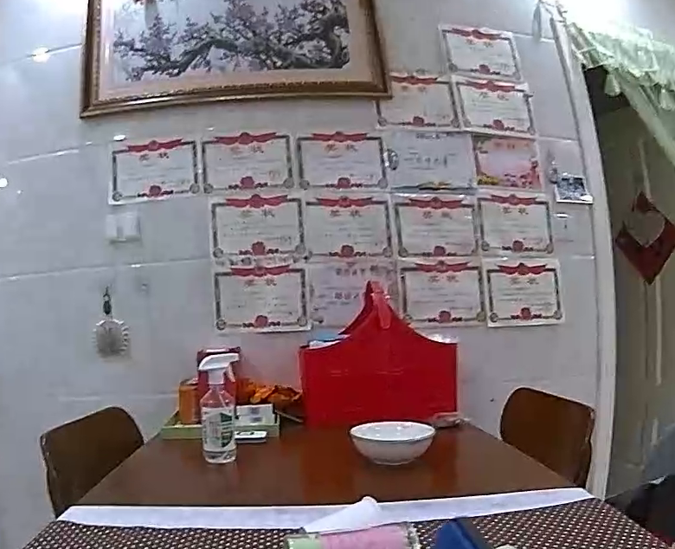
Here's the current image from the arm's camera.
Input: Which is further off, the point at column 517, row 30 or the point at column 22, row 205? Reply in plain English.
Output: Probably the point at column 517, row 30.
Input: For this image, determine the depth of the point at column 617, row 413. [m] Round it. Reply in plain English.
Output: Approximately 2.5 m.
Input: Say whether the point at column 379, row 522 sits closer to the lens than the point at column 391, row 232 does.
Output: yes
